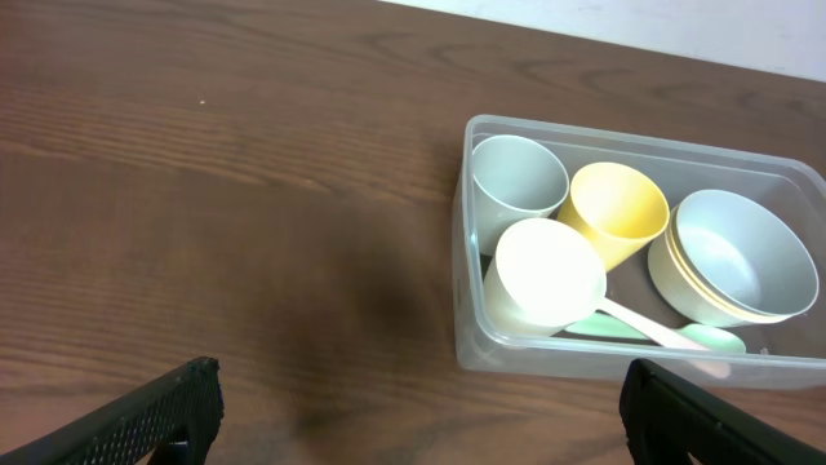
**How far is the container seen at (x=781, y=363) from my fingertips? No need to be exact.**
approx 11 in

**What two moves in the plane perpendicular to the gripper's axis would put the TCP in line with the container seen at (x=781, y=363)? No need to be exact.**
right 9 in, then down 4 in

